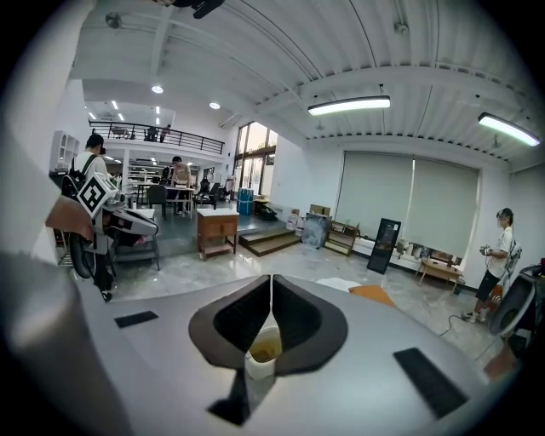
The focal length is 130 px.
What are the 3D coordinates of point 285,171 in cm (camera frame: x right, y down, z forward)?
(40.7, -149.1, 418.8)

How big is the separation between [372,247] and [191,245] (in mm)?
3806

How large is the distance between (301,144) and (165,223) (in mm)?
3975

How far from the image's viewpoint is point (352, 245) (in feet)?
9.26

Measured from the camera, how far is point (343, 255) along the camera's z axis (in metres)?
2.73

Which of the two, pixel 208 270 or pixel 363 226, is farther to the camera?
pixel 363 226

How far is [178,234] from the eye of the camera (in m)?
1.98

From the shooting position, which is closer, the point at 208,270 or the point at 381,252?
the point at 208,270

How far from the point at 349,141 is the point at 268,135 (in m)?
3.47

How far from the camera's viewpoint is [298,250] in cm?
278.7

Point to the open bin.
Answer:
[265,348]

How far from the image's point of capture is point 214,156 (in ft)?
23.18

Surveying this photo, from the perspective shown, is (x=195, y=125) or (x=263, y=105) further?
(x=195, y=125)

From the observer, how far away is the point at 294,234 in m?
3.53

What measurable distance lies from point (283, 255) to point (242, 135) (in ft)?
21.66

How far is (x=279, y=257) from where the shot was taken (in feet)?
7.82

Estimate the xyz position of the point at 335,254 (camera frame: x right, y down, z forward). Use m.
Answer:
(1.457, 0.889, 2.794)

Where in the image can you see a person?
(498, 251)

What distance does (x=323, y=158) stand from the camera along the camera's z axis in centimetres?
330.4
